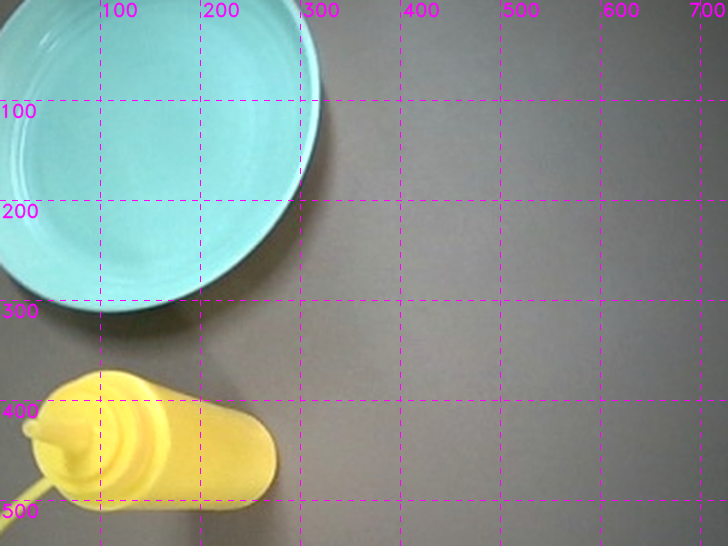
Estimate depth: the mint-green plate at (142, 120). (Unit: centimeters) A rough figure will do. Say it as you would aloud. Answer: Forty-six centimetres.
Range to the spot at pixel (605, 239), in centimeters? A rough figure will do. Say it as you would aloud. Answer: Forty centimetres.
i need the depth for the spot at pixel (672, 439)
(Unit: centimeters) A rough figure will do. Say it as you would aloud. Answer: Thirty-eight centimetres.
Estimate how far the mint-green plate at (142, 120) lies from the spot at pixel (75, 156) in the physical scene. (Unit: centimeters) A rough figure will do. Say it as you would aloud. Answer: Four centimetres.
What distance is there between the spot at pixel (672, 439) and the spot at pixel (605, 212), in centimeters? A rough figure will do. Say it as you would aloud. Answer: Eleven centimetres.
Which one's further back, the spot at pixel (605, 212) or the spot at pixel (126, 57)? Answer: The spot at pixel (126, 57).
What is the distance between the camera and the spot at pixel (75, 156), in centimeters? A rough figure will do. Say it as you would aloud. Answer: Forty-seven centimetres.
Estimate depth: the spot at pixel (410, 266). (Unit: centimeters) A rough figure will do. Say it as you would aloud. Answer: Forty-two centimetres.
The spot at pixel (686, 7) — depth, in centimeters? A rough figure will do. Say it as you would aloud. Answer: Forty-two centimetres.
